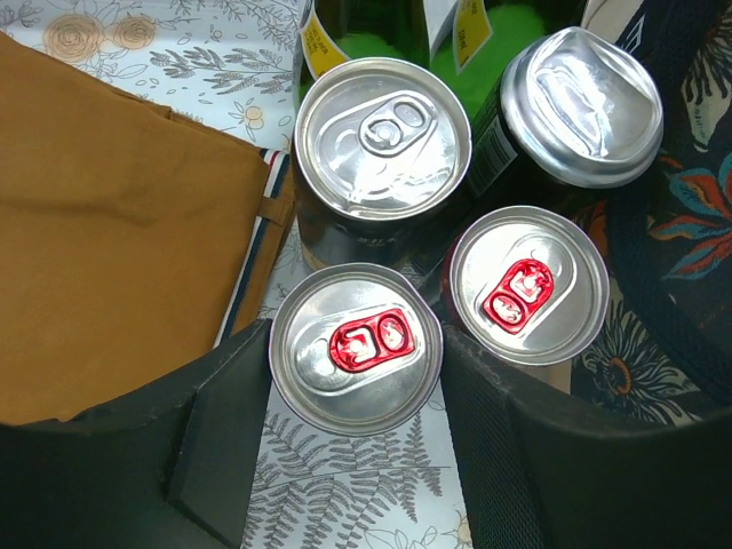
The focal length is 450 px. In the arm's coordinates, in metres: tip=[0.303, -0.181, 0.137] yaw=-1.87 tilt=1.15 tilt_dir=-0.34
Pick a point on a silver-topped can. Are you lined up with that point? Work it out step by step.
Silver-topped can: at (355, 337)
Going straight down, the gripper lands at: (352, 332)
Offset right in the image ≈ -0.002 m
Offset up in the image ≈ -0.005 m
Image right, in the arm's axes = (cos(yaw), sin(yaw)) = (cos(-1.87), sin(-1.87)) = (-0.295, -0.956)
Image up, in the arm's axes = (-sin(yaw), cos(yaw)) = (0.956, -0.295)
Move = offset right × image right + offset up × image up = -0.002 × (-0.295, -0.956) + (-0.005) × (0.956, -0.295) = (-0.004, 0.003) m
Target = tip + move = (0.303, -0.181) + (-0.004, 0.003) = (0.299, -0.178) m
Distance to move = √((-0.004)² + 0.003²) = 0.005 m
Lined up (within 0.02 m)? 0.005 < 0.02, so yes
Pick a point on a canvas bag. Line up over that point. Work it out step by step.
Canvas bag: at (145, 220)
Going straight down, the gripper lands at: (352, 332)
Offset right in the image ≈ -0.106 m
Offset up in the image ≈ 0.073 m
Image right, in the arm's axes = (cos(yaw), sin(yaw)) = (cos(-1.87), sin(-1.87)) = (-0.295, -0.956)
Image up, in the arm's axes = (-sin(yaw), cos(yaw)) = (0.956, -0.295)
Move = offset right × image right + offset up × image up = -0.106 × (-0.295, -0.956) + 0.073 × (0.956, -0.295) = (0.101, 0.080) m
Target = tip + move = (0.303, -0.181) + (0.101, 0.080) = (0.404, -0.101) m
Distance to move = √(0.101² + 0.080²) = 0.129 m
Lined up to begin with (within 0.02 m)? 0.129 ≥ 0.02, so no
